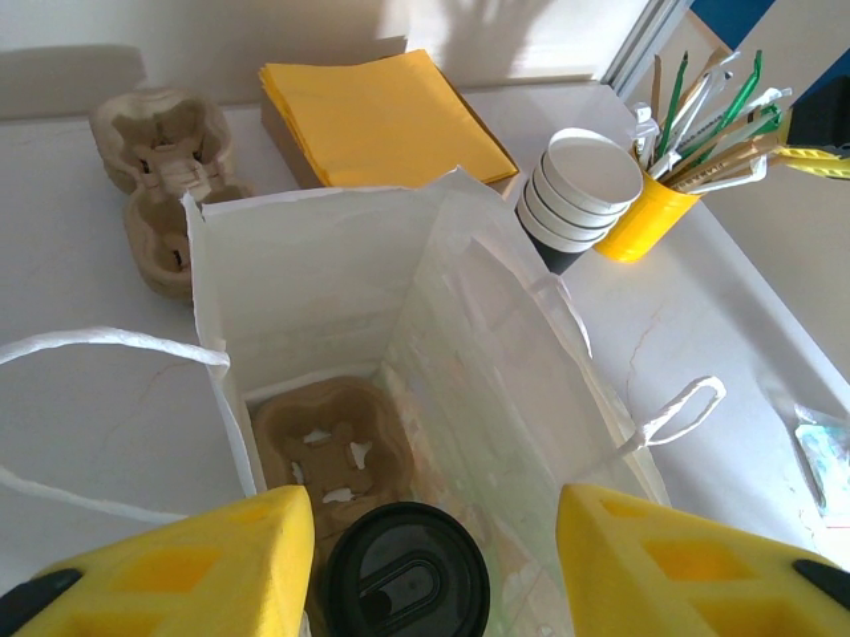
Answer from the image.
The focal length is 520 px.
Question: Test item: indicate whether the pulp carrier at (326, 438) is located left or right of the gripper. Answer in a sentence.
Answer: From the hand's current position, the pulp carrier at (326, 438) is to the left.

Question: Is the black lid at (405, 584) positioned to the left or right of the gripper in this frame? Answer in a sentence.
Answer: To center on the black lid at (405, 584), the arm must translate left.

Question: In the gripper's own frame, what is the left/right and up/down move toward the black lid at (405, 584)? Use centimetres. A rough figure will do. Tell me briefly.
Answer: Shift 1 centimetre left and 17 centimetres down.

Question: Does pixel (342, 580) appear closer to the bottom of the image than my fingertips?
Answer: Yes.

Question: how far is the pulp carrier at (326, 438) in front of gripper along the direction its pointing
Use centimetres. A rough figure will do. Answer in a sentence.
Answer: Depth-wise, along the approach, the pulp carrier at (326, 438) lies in front of the fingers by 26 centimetres.

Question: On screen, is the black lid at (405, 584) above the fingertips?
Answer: No.

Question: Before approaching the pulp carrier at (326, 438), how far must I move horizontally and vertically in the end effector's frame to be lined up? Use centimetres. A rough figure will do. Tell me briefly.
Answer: Move the gripper 8 centimetres left and 19 centimetres down.

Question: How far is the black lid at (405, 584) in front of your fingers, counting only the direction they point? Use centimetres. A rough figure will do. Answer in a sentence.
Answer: Counting only the direction the gripper points, the black lid at (405, 584) is ahead of the jaw tips by 11 centimetres.

